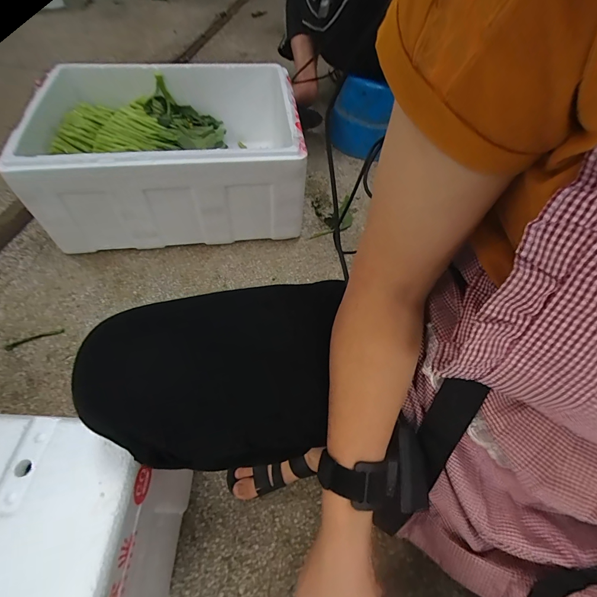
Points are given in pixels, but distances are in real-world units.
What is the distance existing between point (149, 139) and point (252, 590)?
95.7 cm

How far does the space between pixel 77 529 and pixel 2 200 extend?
99.5 cm

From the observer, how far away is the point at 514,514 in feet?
1.006

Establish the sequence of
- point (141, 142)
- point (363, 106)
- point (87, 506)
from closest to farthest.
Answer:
point (87, 506)
point (141, 142)
point (363, 106)

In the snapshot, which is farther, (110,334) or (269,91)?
(269,91)

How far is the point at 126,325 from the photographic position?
27.8 centimetres

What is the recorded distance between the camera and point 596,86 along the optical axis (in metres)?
0.109

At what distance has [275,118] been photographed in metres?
0.986

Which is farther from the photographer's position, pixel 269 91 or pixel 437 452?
pixel 269 91

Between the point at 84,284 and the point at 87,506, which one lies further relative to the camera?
the point at 84,284

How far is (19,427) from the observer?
1.075 feet

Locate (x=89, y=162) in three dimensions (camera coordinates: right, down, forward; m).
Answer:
(-0.396, -0.257, 0.631)

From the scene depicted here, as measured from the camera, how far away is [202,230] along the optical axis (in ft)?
2.566

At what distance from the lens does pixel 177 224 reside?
2.469 feet

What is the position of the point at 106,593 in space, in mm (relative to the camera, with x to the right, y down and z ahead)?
(-160, 246, 271)

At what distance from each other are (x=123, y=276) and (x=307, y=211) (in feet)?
1.624

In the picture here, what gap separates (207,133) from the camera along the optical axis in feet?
2.963

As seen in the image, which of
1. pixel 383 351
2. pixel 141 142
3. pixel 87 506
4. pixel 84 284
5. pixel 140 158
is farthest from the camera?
pixel 141 142

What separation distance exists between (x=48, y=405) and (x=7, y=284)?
1.110 ft

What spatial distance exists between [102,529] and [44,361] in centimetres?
49.6

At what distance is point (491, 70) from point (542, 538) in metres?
0.363

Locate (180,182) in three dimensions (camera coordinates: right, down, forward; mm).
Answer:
(-236, -234, 672)

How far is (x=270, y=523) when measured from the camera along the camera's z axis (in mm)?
515
